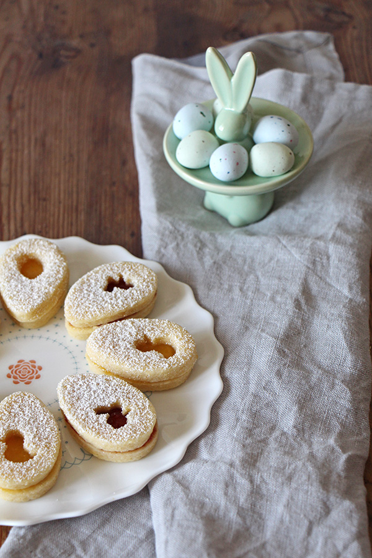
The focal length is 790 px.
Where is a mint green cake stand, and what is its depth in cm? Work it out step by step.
Pixel: (250, 186)
Opposite edges: (204, 196), (312, 136)
Span in the image = √((312 − 204)² + (196 − 136)²) = 124 px
Physical span ≈ 9.3 cm
Depth = focal length × physical span ÷ span in the image = 790 × 9.3 ÷ 124 = 59.3 cm
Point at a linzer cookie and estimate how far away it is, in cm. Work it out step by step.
Pixel: (142, 353)
Opposite edges: (87, 346), (196, 358)
Span in the image = √((196 − 87)² + (358 − 346)²) = 110 px
Physical span ≈ 7.1 cm
Depth = focal length × physical span ÷ span in the image = 790 × 7.1 ÷ 110 = 51.0 cm
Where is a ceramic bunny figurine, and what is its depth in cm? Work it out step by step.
Pixel: (232, 93)
Opposite edges: (215, 49), (236, 141)
Span in the image = √((236 − 215)² + (141 − 49)²) = 94 px
Physical span ≈ 6.8 cm
Depth = focal length × physical span ÷ span in the image = 790 × 6.8 ÷ 94 = 57.1 cm
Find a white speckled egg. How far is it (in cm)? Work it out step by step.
Pixel: (275, 131)
Opposite edges: (254, 126), (297, 136)
Span in the image = √((297 − 254)² + (136 − 126)²) = 44 px
Physical span ≈ 3.2 cm
Depth = focal length × physical span ÷ span in the image = 790 × 3.2 ÷ 44 = 57.5 cm
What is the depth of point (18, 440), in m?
0.481
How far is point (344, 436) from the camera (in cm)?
49.6
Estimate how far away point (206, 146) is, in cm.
57.2
